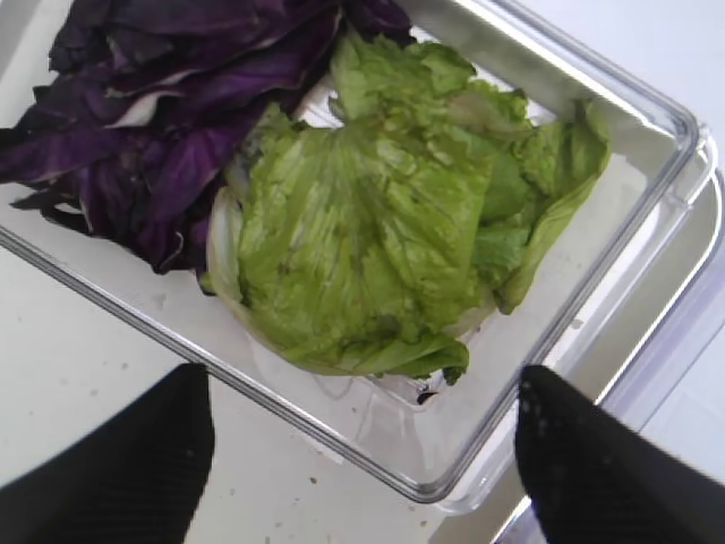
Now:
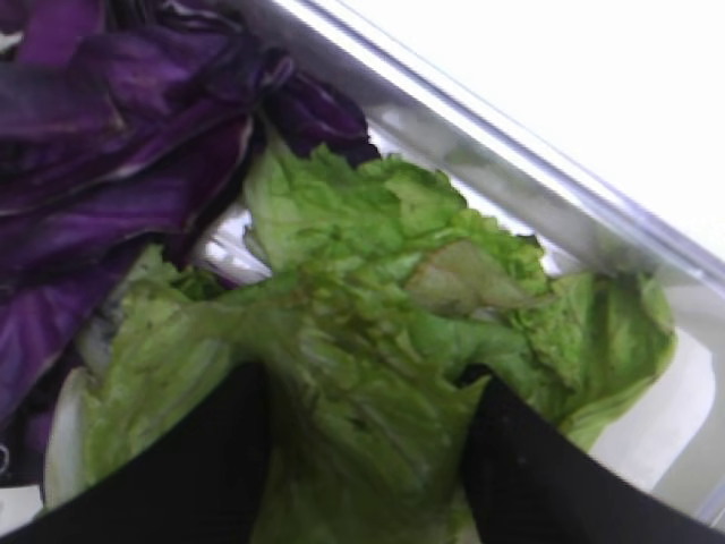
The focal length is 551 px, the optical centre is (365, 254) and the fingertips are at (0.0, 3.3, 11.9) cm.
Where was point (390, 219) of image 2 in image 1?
[425, 82]
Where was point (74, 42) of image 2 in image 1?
out of view
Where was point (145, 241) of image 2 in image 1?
[269, 99]
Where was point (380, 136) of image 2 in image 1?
[417, 31]
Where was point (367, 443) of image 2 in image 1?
[420, 211]
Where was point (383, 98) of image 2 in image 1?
[421, 3]
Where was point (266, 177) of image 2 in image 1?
[345, 56]
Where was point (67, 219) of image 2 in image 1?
[227, 77]
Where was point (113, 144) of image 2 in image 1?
[250, 36]
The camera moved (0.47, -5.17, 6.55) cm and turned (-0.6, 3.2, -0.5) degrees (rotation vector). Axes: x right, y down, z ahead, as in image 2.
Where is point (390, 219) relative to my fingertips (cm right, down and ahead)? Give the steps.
Same point in image 1: (425, 82)
Lens distortion: small
With the camera's turn undone = (425, 82) rotated by (0.6, -3.2, 0.5) degrees = (396, 77)
Disparity in y = 77 − 219 = -142 px
Pixels from centre = 77 − 254 = -177 px
Depth = (focal length × move down − pixels from centre × move ahead) / disparity = (551 × (-5.17) − (-177) × 6.55) / (-142) = (-2848.67 − (-1159.35)) / (-142) = -1689.32 / (-142) = 11.9 cm
Right of the camera = (x − centre x) × depth / focal length = (390 − 365) × 11.9 / 551 = 0.5 cm
Down from the camera = (y − centre y) × depth / focal length = (219 − 254) × 11.9 / 551 = -0.8 cm
From the fingertips = (right, down, depth) − fingertips = (0.5, -0.8, 11.9) − (0.0, 3.3, 11.9) = (0.5, -4.1, 0.0) cm
If I closed now, would that point be between the fingertips? no
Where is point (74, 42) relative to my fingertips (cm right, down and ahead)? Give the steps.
Same point in image 1: out of view, so can't triangulate
Depth by eye ≈ 11.1 cm
Right of the camera = (x − centre x) × depth / focal length = (74 − 365) × 11.1 / 551 = -5.9 cm
Down from the camera = (y − centre y) × depth / focal length = (42 − 254) × 11.1 / 551 = -4.3 cm
From the fingertips = (right, down, depth) − fingertips = (-5.9, -4.3, 11.1) − (0.0, 3.3, 11.9) = (-5.9, -7.6, -0.8) cm
If I closed now, would that point be between the fingertips? no
